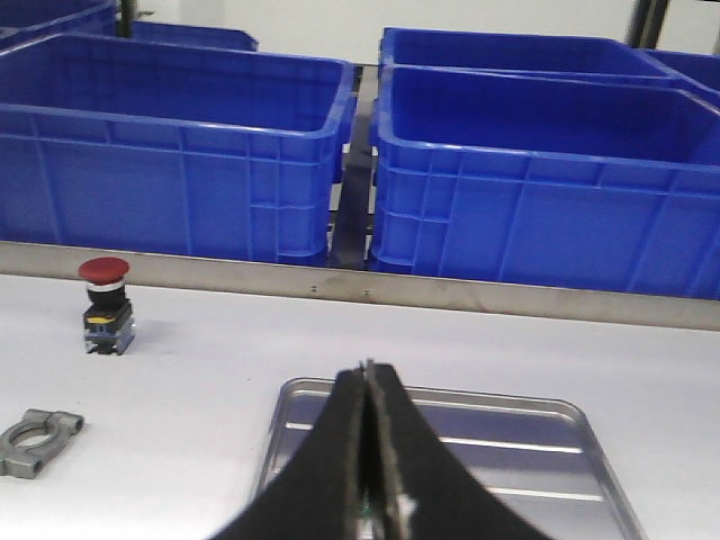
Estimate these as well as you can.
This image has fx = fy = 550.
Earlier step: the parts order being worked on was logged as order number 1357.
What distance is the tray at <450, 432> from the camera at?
Approximately 16.3 inches.

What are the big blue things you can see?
They are plastic storage bins.

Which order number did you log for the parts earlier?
Order number 1357

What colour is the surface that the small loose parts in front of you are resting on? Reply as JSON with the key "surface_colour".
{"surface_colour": "white"}

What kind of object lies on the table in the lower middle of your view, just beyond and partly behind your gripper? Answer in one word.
Tray

